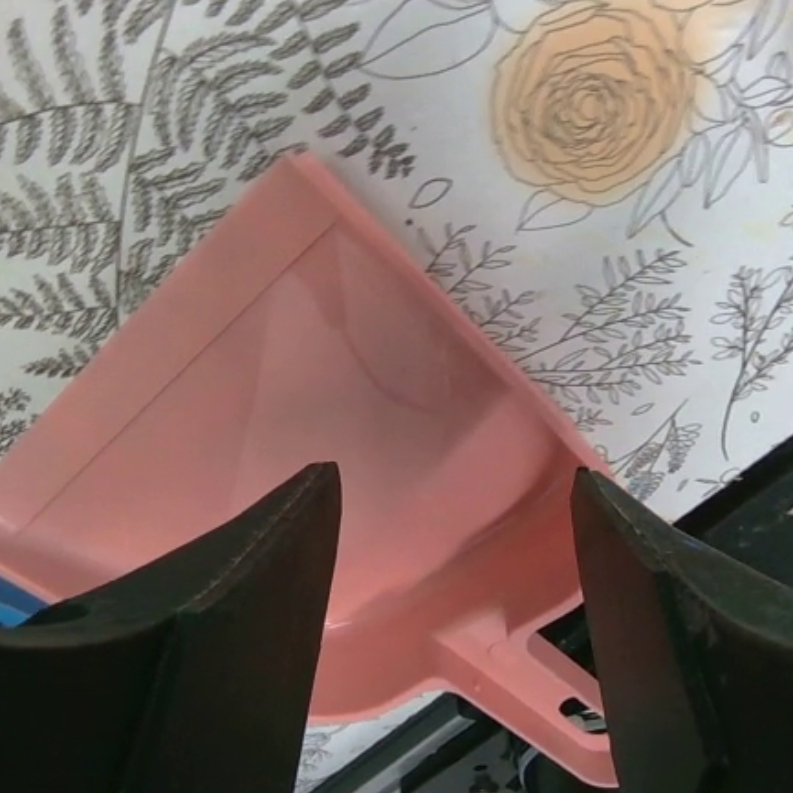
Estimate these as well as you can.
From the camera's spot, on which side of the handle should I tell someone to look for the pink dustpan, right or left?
Left.
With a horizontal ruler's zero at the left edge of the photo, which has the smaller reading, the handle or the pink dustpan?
The pink dustpan.
